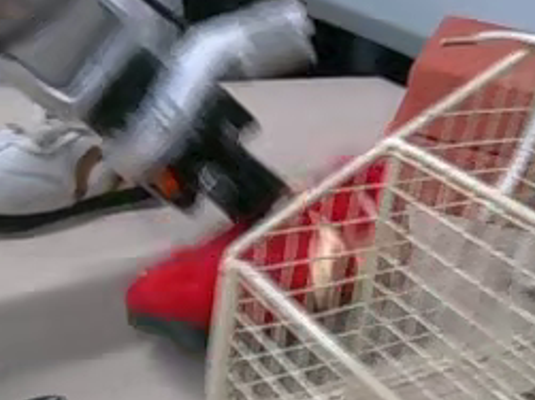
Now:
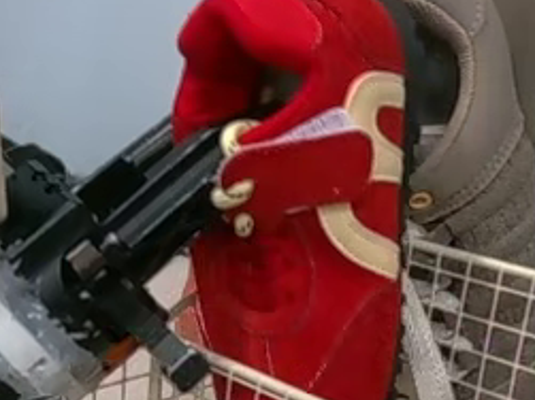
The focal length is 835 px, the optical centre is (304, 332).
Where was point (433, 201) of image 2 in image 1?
out of view
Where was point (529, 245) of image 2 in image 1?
out of view
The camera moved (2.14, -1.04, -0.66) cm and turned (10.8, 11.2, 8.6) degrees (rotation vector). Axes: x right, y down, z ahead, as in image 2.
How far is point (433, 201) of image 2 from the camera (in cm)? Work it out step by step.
In image 1: out of view, so can't triangulate
Estimated depth ≈ 28.2 cm
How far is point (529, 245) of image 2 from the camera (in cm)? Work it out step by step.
In image 1: out of view, so can't triangulate
Estimated depth ≈ 29.2 cm
